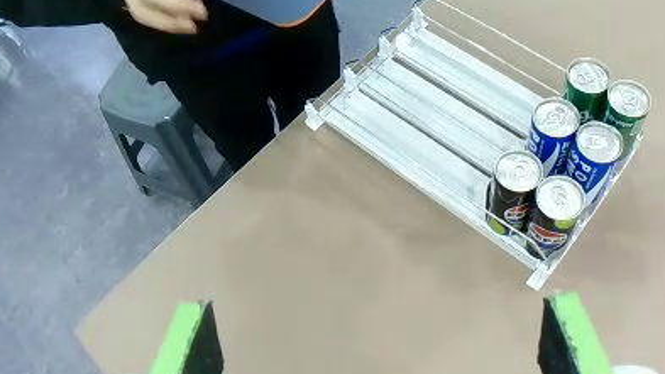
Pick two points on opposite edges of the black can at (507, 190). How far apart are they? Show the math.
Physical size ≈ 4.8 cm
Edges: (489, 184), (532, 199)
Size in the image = sqrt((532 - 489)^2 + (199 - 184)^2) = 46 px
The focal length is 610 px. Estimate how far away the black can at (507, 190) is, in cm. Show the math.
Depth = focal length * physical size / size in the image = 610 * 4.8 / 46 = 63.7 cm
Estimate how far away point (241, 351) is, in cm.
65.4
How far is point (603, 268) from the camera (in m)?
0.678
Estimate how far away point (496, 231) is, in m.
0.703
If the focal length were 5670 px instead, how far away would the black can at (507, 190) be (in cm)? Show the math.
Depth = focal length * physical size / size in the image = 5670 * 4.8 / 46 = 591.7 cm
